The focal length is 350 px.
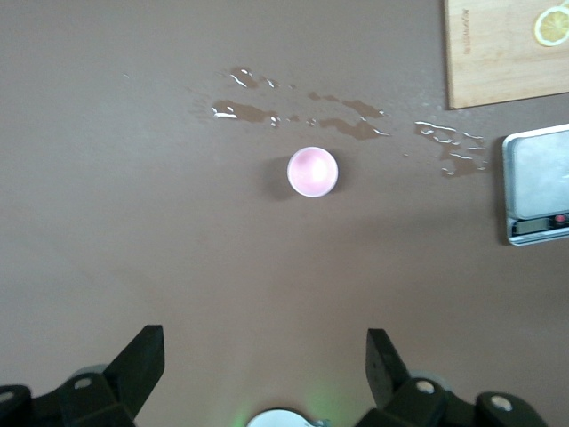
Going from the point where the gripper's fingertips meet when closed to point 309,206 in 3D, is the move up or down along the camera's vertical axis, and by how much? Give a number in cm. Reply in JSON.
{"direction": "up", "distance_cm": 8.1}

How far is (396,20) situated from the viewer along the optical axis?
56.9 centimetres

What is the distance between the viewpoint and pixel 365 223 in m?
0.639

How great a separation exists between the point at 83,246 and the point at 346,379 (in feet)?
1.894

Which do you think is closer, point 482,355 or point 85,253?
point 85,253

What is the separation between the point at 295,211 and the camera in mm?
632

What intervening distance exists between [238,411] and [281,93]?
63.6 centimetres

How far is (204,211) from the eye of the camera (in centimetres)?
62.9

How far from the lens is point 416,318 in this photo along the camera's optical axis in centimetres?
68.0

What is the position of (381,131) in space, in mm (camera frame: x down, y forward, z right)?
(-151, 606, 166)

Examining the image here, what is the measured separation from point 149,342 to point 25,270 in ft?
2.218

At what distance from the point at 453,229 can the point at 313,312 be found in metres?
0.310

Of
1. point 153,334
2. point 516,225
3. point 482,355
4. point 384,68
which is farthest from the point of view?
point 482,355

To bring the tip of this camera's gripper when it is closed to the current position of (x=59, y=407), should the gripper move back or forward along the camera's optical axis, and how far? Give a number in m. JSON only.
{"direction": "back", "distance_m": 0.067}

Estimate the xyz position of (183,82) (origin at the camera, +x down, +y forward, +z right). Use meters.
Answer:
(-0.229, 0.583, -0.176)

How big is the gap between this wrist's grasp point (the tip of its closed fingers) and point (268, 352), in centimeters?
56.5

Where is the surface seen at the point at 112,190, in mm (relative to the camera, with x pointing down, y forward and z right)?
(-48, 618, -315)

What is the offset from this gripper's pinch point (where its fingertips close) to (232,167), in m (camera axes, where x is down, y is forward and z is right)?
(-0.150, 0.450, -0.087)

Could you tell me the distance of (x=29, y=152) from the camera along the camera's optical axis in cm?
60.1

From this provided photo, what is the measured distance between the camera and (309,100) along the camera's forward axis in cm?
59.3

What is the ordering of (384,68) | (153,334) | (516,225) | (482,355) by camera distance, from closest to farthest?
(153,334) < (384,68) < (516,225) < (482,355)

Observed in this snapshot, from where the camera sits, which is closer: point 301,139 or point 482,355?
point 301,139

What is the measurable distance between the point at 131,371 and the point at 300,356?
62.0cm

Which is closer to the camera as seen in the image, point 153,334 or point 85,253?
point 153,334

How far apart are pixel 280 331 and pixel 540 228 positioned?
1.711 feet

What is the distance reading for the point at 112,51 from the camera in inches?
22.46

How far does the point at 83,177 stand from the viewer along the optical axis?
612mm
